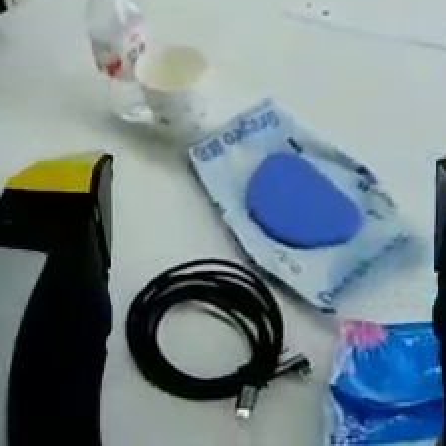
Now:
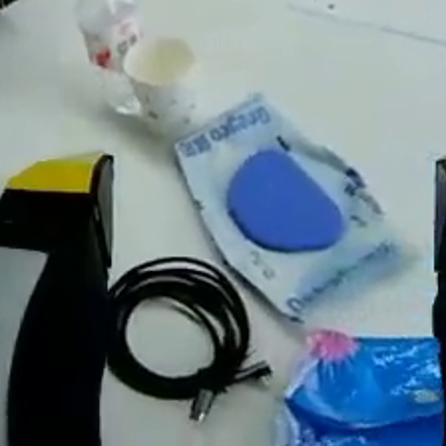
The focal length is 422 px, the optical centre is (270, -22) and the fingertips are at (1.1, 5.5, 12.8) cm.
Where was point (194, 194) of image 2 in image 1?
[212, 196]
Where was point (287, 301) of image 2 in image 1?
[318, 294]
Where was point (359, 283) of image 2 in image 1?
[384, 272]
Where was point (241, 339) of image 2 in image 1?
[275, 336]
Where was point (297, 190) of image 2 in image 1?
[313, 189]
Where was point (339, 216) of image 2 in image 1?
[356, 211]
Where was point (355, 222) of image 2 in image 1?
[372, 216]
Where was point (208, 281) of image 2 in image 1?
[236, 282]
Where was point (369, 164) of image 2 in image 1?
[377, 162]
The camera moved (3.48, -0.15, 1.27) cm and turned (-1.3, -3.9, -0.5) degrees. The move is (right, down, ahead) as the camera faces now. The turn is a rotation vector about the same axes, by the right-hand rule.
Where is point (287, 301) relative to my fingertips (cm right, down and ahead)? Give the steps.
Same point in image 1: (318, 294)
Lens distortion: too large to triangulate
Depth ≈ 21.9 cm
Right of the camera ≈ 1.1 cm
Down from the camera ≈ 21.5 cm
From the fingertips = (right, down, depth) - fingertips = (1.1, 21.5, 21.9) - (1.1, 5.5, 12.8) = (0.0, 16.0, 9.1) cm
Is that point where the fingertips would close? no
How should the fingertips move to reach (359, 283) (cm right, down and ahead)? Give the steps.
Same point in image 1: (384, 272)
Lens distortion: too large to triangulate
Depth ≈ 23.4 cm
Right of the camera ≈ 6.2 cm
Down from the camera ≈ 21.5 cm
From the fingertips = (right, down, depth) - fingertips = (6.2, 21.5, 23.4) - (1.1, 5.5, 12.8) = (5.1, 16.0, 10.6) cm
Is that point where the fingertips would close? no
